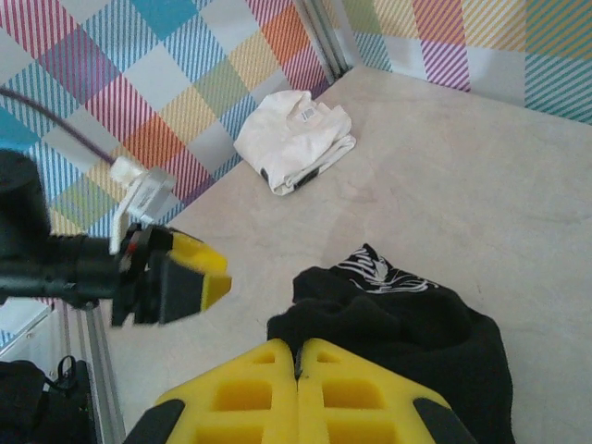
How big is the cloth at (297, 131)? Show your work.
True span ~ 17.1 cm
Opposite edges: (254, 168), (327, 107)
Span in the image = sqrt((327 - 254)**2 + (168 - 107)**2) = 95 px
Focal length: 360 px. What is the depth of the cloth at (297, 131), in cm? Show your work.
Depth = focal length * true span / span in the image = 360 * 17.1 / 95 = 64.8 cm
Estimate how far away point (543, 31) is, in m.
0.417
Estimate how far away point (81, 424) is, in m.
0.498
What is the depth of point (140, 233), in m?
0.337
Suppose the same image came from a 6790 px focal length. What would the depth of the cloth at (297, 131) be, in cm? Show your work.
Depth = focal length * true span / span in the image = 6790 * 17.1 / 95 = 1222.2 cm
